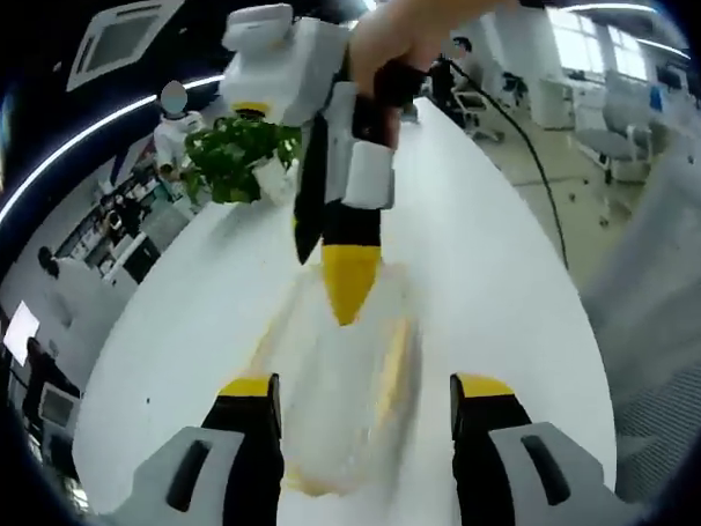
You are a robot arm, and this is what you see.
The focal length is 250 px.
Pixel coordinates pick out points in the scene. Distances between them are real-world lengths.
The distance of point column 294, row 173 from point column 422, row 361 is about 720 millimeters.
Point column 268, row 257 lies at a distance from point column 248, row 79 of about 356 millimeters.
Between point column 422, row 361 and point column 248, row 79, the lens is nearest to point column 248, row 79.
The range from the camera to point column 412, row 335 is 219 millimeters.
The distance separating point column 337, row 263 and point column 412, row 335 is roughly 126 millimeters.
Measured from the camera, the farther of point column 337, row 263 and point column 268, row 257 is point column 268, row 257.
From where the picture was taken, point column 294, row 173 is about 756 millimeters away.
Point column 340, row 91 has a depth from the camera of 108 millimeters.
